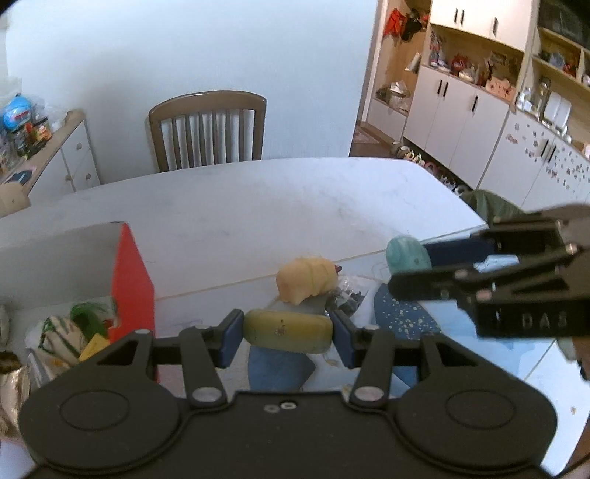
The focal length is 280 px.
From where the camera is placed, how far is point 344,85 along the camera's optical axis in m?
1.12

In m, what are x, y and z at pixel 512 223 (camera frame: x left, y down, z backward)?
(-0.150, -0.018, -0.139)

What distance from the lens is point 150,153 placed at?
1.03 meters

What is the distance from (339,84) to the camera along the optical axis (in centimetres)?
110.8

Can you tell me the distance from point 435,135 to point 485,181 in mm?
628

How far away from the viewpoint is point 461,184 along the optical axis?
195.6cm

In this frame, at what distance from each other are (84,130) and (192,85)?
47.5 centimetres

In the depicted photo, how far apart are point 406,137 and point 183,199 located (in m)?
2.55

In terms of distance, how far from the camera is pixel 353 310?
0.28 m

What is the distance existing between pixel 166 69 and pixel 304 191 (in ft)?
2.74

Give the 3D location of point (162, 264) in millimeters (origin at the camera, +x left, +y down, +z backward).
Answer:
(171, 18, -341)

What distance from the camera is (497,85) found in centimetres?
138.1

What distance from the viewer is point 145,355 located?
0.07 m

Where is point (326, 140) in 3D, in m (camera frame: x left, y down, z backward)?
(-0.190, -0.565, -1.318)

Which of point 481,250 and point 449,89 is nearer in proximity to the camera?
point 481,250

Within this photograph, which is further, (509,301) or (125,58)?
(125,58)

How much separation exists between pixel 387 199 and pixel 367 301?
250mm

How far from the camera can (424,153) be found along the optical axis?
2257 mm

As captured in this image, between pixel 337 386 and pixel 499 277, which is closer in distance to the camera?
pixel 499 277

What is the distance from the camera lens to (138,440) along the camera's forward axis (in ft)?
0.13

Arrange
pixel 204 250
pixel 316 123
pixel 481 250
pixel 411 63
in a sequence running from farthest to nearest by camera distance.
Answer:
pixel 411 63, pixel 316 123, pixel 204 250, pixel 481 250

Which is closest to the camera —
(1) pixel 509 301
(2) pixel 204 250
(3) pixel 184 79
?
(1) pixel 509 301

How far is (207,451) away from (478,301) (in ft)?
0.33
